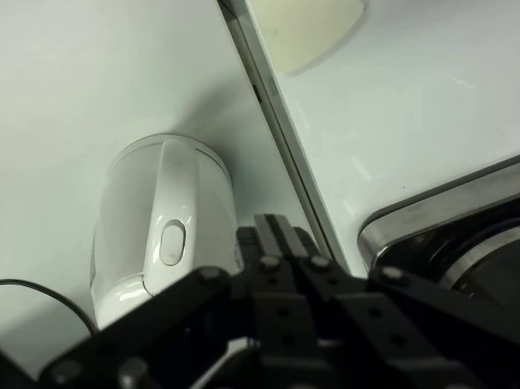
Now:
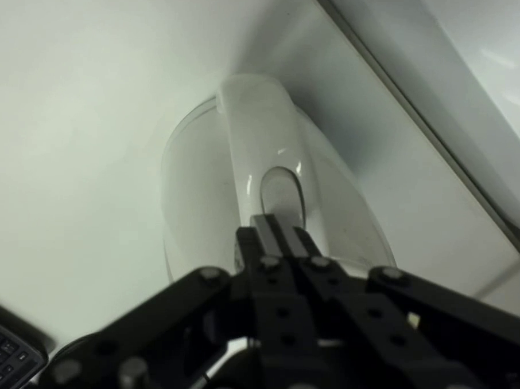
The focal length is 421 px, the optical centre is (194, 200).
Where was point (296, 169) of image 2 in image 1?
[186, 223]
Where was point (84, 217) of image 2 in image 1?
[35, 188]
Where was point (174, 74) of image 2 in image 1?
[139, 107]
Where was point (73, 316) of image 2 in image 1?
[0, 261]
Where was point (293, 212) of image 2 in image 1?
[174, 247]
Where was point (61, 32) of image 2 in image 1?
[63, 49]
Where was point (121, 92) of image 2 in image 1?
[95, 106]
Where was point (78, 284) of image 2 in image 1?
[12, 237]
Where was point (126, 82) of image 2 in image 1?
[101, 100]
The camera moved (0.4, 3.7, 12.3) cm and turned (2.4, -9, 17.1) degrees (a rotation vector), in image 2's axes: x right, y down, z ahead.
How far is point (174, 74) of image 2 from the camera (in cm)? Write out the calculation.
Same point in image 1: (139, 107)
Lens distortion: small
With the camera's turn undone = (139, 107) rotated by (-2.4, 9, -17.1) degrees = (183, 136)
Disparity in y = 136 - 74 = 62 px
Pixels from centre = 136 - 200 = -64 px
Depth = (focal length × move down - pixels from centre × move ahead) / disparity = (421 × 3.7 - (-64) × 12.3) / 62 = (1557.7 - (-787.2)) / 62 = 2344.9 / 62 = 37.8 cm
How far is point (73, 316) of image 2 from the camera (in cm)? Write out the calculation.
Same point in image 1: (0, 261)
Lens distortion: small
With the camera's turn undone = (0, 261) rotated by (-2.4, 9, -17.1) degrees = (100, 318)
Disparity in x = 100 - 73 = 27 px
Pixels from centre = 100 - 194 = -94 px
Depth = (focal length × move right - pixels from centre × move ahead) / disparity = (421 × 0.4 - (-94) × 12.3) / 27 = (168.4 - (-1156.2)) / 27 = 1324.6 / 27 = 49.1 cm
